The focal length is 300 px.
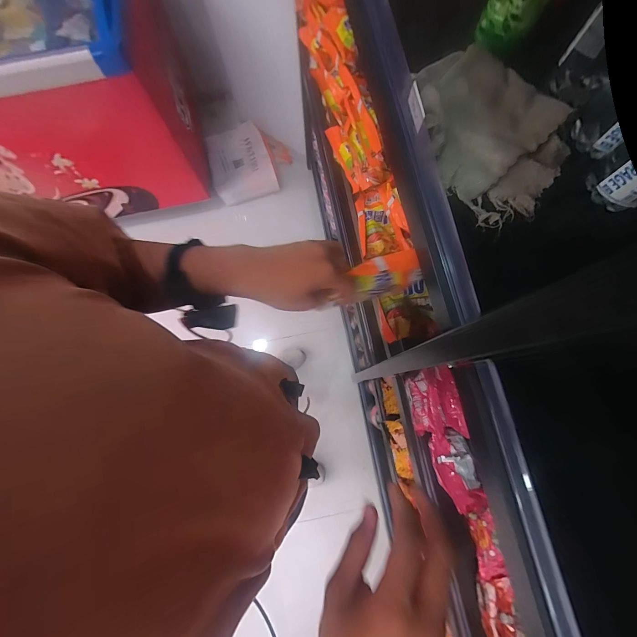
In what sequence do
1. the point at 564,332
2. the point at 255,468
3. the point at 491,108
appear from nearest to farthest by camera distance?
the point at 255,468, the point at 491,108, the point at 564,332

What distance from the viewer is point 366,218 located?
0.58 m

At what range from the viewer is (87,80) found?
1.12 meters

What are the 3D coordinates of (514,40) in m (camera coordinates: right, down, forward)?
(0.238, -0.338, 0.362)

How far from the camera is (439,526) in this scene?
1.915 feet

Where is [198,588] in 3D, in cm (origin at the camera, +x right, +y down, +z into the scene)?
(-7.8, 17.5, 19.3)

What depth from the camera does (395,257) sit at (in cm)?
36.2

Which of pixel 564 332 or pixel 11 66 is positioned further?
pixel 11 66

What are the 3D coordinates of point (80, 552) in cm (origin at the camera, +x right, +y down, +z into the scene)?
(-13.2, 13.0, 16.5)

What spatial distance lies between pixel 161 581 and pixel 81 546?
50 mm

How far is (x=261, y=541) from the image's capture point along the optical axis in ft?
0.92

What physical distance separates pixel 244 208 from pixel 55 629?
5.775 ft

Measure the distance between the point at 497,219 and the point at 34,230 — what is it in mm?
428

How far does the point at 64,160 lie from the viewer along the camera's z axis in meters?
1.26

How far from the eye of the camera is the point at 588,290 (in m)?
0.44

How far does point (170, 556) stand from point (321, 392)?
1.30 m

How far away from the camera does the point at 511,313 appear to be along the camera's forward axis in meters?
0.50

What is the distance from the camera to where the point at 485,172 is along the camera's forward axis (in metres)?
0.33

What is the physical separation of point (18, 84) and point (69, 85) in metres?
0.38

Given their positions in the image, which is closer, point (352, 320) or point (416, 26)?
point (416, 26)

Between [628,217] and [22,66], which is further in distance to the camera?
[22,66]

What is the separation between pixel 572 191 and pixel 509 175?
5.31 inches

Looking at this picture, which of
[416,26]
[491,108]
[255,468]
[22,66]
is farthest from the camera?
[22,66]
